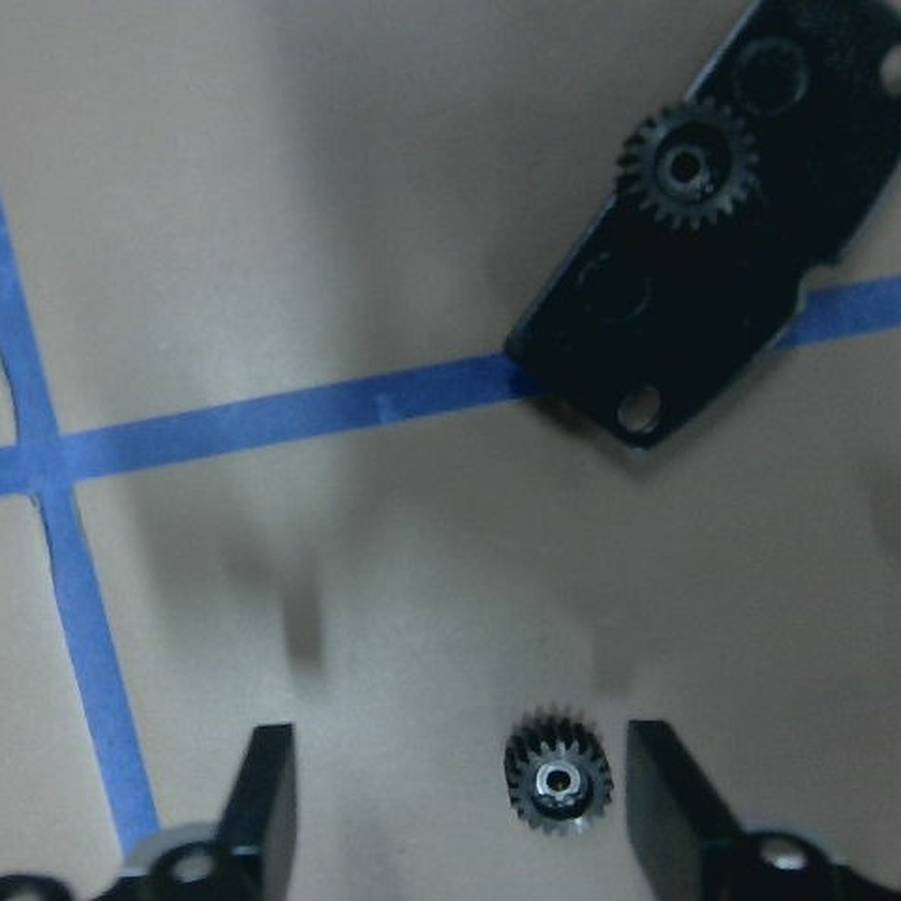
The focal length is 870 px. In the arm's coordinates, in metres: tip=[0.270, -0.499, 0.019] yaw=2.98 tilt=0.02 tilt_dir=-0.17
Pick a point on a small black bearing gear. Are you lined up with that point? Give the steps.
Small black bearing gear: at (560, 774)
Spot straight below the gripper: (453, 712)
Offset right in the picture: about 0.022 m
Offset up in the picture: about -0.012 m
Picture right, in the arm's axes = (cos(yaw), sin(yaw)) = (cos(2.98), sin(2.98)) = (-0.987, 0.161)
Picture up, in the arm's axes = (-sin(yaw), cos(yaw)) = (-0.161, -0.987)
Move = offset right * picture right + offset up * picture up = 0.022 * (-0.987, 0.161) + (-0.012) * (-0.161, -0.987) = (-0.020, 0.015) m
Goal = tip + move = (0.270, -0.499) + (-0.020, 0.015) = (0.250, -0.484) m
Distance to move = sqrt((-0.020)^2 + 0.015^2) = 0.025 m
Lined up (within 0.02 m)? 0.025 >= 0.02, so no
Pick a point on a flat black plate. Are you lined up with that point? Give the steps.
Flat black plate: at (787, 211)
Spot straight below the gripper: (453, 712)
Offset right in the picture: about 0.060 m
Offset up in the picture: about 0.100 m
Picture right, in the arm's axes = (cos(yaw), sin(yaw)) = (cos(2.98), sin(2.98)) = (-0.987, 0.161)
Picture up, in the arm's axes = (-sin(yaw), cos(yaw)) = (-0.161, -0.987)
Move = offset right * picture right + offset up * picture up = 0.060 * (-0.987, 0.161) + 0.100 * (-0.161, -0.987) = (-0.075, -0.089) m
Goal = tip + move = (0.270, -0.499) + (-0.075, -0.089) = (0.195, -0.588) m
Distance to move = sqrt((-0.075)^2 + (-0.089)^2) = 0.116 m
Lined up (within 0.02 m)? 0.116 >= 0.02, so no
